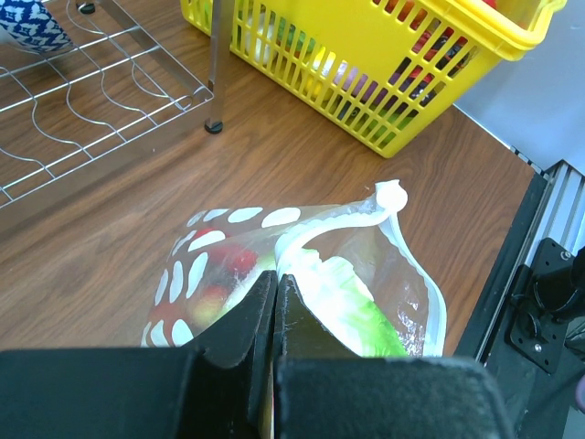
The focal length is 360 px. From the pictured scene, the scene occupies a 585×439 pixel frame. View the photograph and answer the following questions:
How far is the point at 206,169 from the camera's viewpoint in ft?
1.435

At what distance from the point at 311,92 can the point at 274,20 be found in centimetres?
10.1

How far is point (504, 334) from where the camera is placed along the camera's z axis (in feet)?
1.472

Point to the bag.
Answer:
[402,274]

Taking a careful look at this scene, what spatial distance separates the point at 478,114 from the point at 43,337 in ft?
2.452

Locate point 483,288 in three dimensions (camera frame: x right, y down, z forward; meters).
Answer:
(0.252, 0.090, 0.479)

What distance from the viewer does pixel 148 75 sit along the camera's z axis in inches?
18.62

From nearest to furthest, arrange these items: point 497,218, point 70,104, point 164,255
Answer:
point 164,255, point 70,104, point 497,218

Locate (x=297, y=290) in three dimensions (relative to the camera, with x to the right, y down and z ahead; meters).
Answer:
(0.000, 0.024, 0.126)

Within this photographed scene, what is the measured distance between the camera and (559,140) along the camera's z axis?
627 mm

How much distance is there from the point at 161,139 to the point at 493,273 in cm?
46.6

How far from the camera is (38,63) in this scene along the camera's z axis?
426 mm

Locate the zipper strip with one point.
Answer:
(366, 212)

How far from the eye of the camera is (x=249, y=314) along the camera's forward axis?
9.9 centimetres

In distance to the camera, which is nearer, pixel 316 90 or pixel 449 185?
pixel 316 90

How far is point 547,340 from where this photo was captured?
0.449 metres

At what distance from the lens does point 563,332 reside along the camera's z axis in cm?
46.0

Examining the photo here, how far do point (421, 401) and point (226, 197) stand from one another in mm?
413

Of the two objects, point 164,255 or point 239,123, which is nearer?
point 164,255
